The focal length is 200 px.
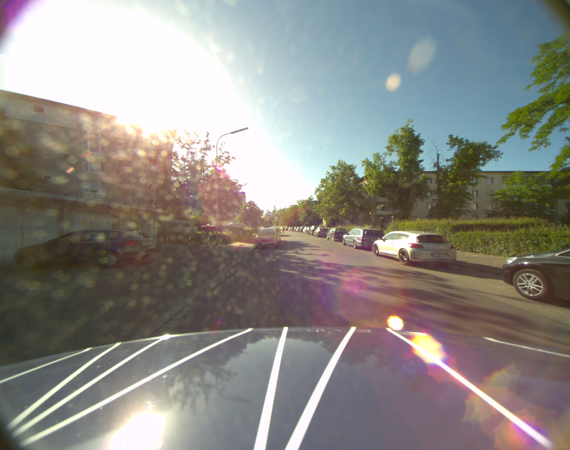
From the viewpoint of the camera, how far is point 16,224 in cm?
761

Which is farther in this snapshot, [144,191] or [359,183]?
[359,183]

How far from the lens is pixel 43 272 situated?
729 cm

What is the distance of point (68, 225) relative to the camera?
9408 millimetres

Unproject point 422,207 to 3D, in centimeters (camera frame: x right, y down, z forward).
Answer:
(2924, -424, 4284)

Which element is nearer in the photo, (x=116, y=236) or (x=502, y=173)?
(x=116, y=236)

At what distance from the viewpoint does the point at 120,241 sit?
7228mm

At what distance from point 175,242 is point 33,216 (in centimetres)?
925

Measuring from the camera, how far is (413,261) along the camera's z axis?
740cm

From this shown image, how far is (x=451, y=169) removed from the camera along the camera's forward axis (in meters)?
28.1

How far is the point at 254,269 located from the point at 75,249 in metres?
6.21

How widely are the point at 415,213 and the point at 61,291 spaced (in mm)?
50652

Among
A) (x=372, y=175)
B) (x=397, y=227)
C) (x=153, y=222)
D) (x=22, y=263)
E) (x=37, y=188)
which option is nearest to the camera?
(x=22, y=263)

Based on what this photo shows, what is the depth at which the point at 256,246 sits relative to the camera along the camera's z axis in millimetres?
14389

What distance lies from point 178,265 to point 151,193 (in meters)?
26.6

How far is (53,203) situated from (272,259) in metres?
9.64

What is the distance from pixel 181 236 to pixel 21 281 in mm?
11163

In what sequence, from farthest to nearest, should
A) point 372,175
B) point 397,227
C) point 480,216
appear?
point 480,216 → point 372,175 → point 397,227

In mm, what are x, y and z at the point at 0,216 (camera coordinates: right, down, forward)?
(-10263, -404, 7195)

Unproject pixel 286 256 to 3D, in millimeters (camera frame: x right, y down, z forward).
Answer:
(2, 1641, 11149)

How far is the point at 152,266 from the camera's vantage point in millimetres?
8153

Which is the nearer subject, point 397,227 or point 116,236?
point 116,236

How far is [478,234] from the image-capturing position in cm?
1034
